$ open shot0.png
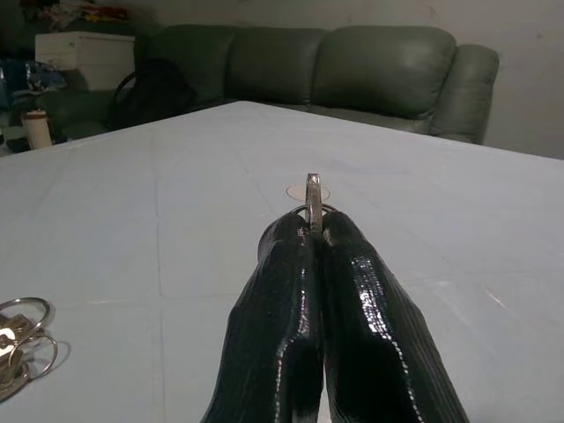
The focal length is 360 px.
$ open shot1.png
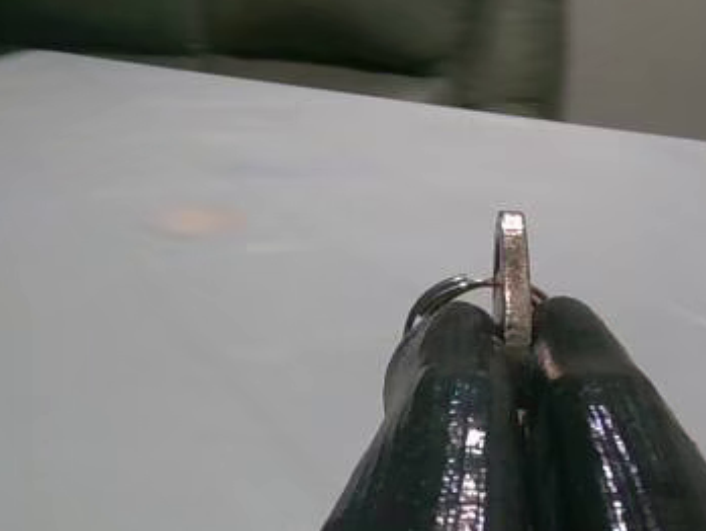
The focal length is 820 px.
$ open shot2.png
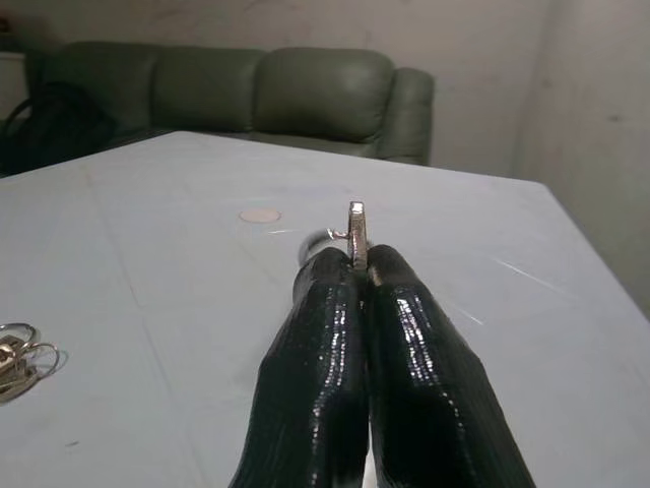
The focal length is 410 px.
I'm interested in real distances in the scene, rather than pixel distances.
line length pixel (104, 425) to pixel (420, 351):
8 in
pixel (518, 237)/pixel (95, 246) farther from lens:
Pixel (518, 237)
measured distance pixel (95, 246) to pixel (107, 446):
10 in
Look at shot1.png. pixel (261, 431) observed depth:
12 in
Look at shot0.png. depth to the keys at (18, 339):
8 in
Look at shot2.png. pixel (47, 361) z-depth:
10 in
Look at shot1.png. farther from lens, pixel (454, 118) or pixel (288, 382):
Pixel (454, 118)
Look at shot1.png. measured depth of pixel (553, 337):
3 in
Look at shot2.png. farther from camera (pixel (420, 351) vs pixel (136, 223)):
Pixel (136, 223)
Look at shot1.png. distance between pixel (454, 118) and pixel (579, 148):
5 in
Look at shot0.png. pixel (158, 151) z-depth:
21 in
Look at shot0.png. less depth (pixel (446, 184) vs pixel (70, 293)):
Pixel (70, 293)
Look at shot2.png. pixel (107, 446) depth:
8 in
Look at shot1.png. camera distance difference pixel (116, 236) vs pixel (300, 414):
6 in
